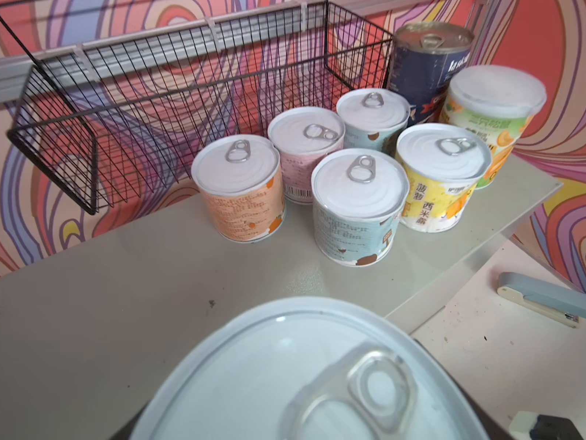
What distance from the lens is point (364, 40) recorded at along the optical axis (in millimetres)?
465

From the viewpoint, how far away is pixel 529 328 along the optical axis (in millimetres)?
473

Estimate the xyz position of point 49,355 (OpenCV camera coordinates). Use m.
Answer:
(-0.180, 0.094, 0.197)

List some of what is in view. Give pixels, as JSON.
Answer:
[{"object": "white-lidded can", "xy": [259, 380]}]

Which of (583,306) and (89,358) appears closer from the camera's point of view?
(89,358)

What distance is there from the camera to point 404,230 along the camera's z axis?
22.9cm

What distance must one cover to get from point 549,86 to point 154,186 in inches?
31.35

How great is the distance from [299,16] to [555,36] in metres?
0.49

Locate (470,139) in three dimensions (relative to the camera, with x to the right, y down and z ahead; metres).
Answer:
(0.157, -0.066, 0.206)

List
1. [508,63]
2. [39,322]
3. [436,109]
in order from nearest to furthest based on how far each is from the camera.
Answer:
[39,322] < [436,109] < [508,63]

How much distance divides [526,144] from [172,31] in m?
0.73

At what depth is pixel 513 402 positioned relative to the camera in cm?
41.1

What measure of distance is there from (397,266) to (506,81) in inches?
7.11

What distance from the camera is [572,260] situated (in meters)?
0.54

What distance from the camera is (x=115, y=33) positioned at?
1.067 ft

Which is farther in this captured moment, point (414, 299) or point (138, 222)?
point (138, 222)

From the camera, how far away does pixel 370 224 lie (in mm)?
169

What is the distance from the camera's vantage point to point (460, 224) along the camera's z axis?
22.7 centimetres
